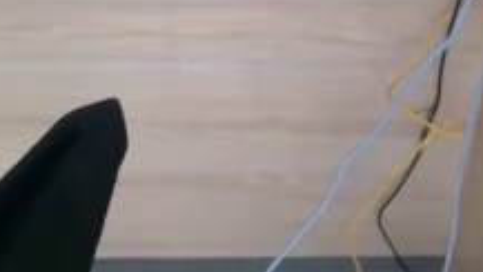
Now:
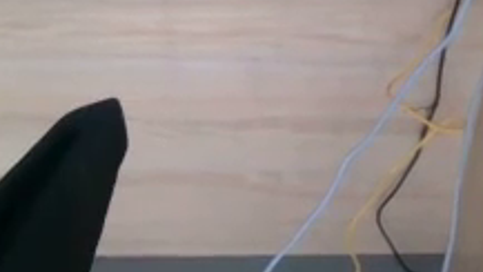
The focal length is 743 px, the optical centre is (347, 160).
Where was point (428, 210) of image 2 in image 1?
[429, 212]
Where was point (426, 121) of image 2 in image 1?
[426, 123]
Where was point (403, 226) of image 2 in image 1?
[404, 227]
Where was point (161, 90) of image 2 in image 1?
[161, 91]
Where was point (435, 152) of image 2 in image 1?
[435, 154]
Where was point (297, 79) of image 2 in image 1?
[297, 80]
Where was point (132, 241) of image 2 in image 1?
[132, 243]
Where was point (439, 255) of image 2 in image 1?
[440, 257]
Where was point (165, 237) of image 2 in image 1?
[166, 238]
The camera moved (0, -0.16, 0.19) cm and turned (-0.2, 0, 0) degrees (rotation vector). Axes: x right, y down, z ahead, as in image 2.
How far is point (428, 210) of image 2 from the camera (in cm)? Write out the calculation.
Same point in image 1: (429, 212)
Lens distortion: small
Without the rotation = (429, 212) rotated by (0.2, 0, 0) degrees = (429, 209)
Parallax in x = 429 - 428 = 1 px, too small to triangulate
Depth: about 111.8 cm
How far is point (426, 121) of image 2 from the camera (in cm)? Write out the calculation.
Same point in image 1: (426, 123)
Lens distortion: small
Without the rotation = (426, 123) rotated by (0.2, 0, 0) degrees = (426, 120)
Parallax in y = 120 - 121 = -1 px, too small to triangulate
Depth: about 98.1 cm
